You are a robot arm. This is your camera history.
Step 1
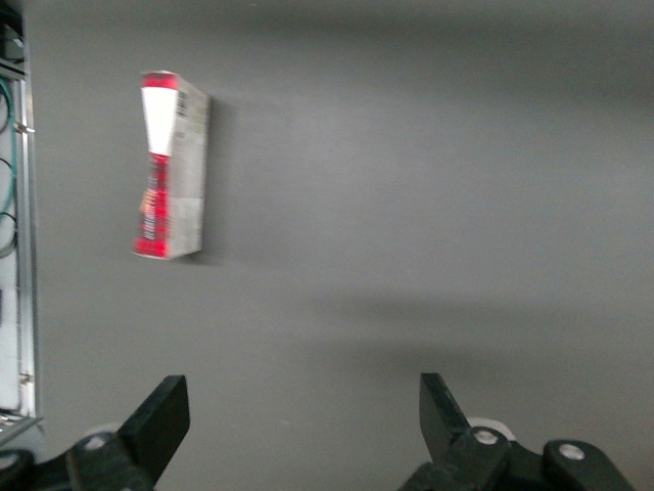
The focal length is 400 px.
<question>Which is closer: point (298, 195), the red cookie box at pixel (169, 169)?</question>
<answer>The red cookie box at pixel (169, 169).</answer>
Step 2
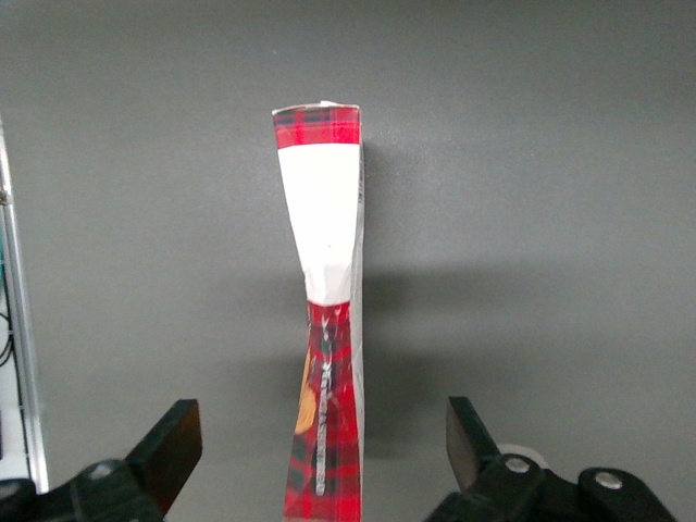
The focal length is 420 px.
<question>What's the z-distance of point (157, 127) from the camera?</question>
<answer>30.5 cm.</answer>
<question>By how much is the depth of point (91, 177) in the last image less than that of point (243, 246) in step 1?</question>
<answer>24.1 cm.</answer>
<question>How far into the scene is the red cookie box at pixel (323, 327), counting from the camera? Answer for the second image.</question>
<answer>20.2 cm.</answer>
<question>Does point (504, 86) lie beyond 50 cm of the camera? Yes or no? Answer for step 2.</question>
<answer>No.</answer>
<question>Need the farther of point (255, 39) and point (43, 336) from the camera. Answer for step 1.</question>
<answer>Point (43, 336).</answer>
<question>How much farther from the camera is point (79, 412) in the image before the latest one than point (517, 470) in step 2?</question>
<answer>51.4 cm.</answer>
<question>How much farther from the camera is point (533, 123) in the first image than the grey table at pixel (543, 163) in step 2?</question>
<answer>21.2 cm.</answer>
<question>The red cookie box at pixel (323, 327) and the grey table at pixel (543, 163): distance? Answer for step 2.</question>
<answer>19.5 cm.</answer>
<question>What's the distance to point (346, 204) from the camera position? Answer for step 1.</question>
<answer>53.4 cm.</answer>
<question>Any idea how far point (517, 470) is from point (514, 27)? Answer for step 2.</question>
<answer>28.2 cm.</answer>
